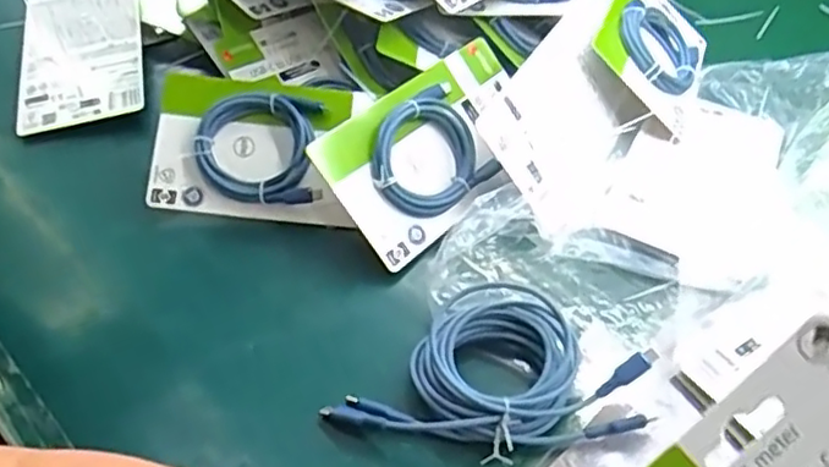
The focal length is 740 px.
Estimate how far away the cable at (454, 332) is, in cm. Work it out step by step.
Edge pixels: (345, 397), (624, 431)
Actual size ~ 16.1 cm
Size in the image = sqrt((624 - 345)**2 + (431 - 397)**2) = 281 px
Depth = focal length * actual size / size in the image = 740 * 16.1 / 281 = 42.4 cm
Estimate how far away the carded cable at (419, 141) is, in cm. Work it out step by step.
Edge pixels: (332, 192), (508, 76)
Actual size ~ 14.7 cm
Size in the image = sqrt((508 - 332)**2 + (192 - 76)**2) = 211 px
Depth = focal length * actual size / size in the image = 740 * 14.7 / 211 = 51.6 cm
